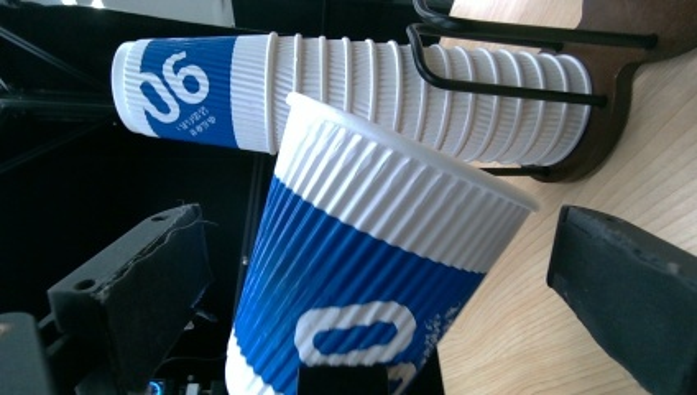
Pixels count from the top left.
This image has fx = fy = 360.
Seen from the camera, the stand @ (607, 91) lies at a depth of 21 centimetres.
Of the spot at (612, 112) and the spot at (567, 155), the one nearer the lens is the spot at (612, 112).
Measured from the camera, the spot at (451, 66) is 22 centimetres away.
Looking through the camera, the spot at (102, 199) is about 138 centimetres away.
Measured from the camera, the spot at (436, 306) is 8 centimetres away.
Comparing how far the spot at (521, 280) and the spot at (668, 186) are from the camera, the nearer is the spot at (668, 186).
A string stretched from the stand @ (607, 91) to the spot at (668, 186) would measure 6 centimetres.
